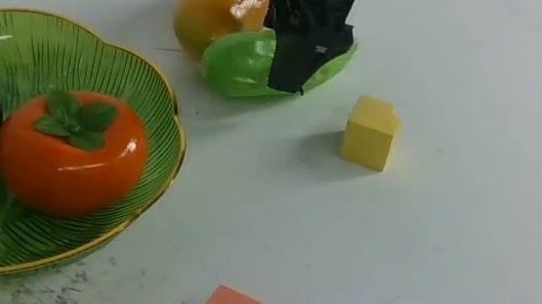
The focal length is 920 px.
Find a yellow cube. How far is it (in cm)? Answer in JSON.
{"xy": [373, 121], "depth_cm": 67.8}
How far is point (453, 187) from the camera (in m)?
0.706
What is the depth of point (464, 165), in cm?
73.2
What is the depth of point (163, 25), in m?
0.794
